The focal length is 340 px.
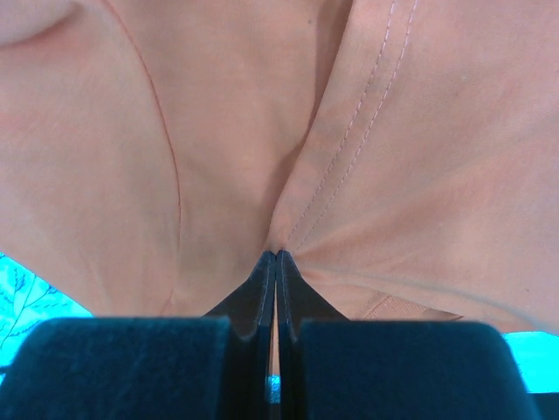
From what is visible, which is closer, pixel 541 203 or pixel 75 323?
pixel 75 323

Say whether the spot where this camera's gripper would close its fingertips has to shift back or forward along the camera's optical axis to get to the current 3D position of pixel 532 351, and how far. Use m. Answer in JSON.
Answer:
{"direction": "forward", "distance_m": 0.047}

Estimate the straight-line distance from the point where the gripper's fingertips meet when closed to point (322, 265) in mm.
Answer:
21

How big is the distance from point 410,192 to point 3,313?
21.5 centimetres

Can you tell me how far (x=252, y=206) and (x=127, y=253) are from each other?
0.064m

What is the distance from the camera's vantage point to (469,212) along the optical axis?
146 millimetres

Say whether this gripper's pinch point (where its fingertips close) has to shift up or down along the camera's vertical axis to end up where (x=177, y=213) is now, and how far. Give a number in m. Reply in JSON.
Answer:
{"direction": "up", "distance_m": 0.019}

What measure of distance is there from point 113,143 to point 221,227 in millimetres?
54

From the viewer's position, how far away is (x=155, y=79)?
120mm

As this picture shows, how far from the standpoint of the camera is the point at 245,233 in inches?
5.99

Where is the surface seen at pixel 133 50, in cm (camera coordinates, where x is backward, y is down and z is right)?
(-11.5, -5.5, -4.9)

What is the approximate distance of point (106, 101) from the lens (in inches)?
4.86

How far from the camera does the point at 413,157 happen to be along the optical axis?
0.130 meters

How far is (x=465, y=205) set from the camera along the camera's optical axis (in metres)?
0.144

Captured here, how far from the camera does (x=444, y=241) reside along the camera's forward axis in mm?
152

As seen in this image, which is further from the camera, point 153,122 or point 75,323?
point 153,122

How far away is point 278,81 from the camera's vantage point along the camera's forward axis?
0.120 metres

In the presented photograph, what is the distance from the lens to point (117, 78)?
11.9 centimetres

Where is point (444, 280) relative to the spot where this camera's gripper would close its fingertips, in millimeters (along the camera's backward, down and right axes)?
(-12, 12, 79)

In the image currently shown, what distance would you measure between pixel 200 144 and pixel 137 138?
0.024m

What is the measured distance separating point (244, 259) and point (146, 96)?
7.9 centimetres

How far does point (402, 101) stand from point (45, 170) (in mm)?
140

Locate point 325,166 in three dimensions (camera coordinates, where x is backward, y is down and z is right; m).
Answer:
(-0.133, -0.018, 0.018)

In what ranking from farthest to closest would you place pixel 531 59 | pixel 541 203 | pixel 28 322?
pixel 28 322
pixel 541 203
pixel 531 59

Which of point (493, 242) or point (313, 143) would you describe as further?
point (493, 242)

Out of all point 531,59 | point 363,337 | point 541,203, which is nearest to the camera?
point 363,337

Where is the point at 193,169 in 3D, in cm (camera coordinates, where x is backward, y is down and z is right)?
(-13.8, -1.8, -3.5)
